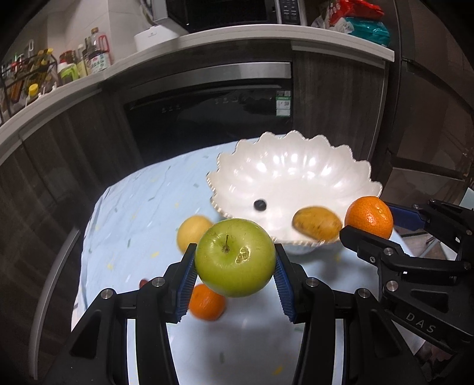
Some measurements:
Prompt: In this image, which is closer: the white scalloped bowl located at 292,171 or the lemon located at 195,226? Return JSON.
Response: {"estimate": "lemon"}

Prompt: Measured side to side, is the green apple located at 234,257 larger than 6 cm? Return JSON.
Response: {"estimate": false}

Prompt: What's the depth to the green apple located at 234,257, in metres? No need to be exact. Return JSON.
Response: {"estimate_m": 0.09}

